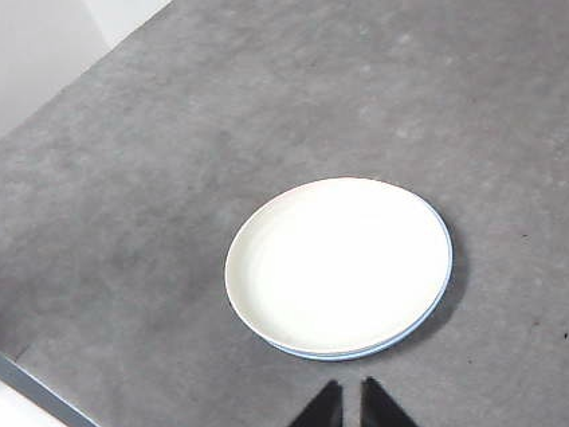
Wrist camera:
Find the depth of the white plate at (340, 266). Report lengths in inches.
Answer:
22.3 in
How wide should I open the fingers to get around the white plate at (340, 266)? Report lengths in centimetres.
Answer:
20.9 cm
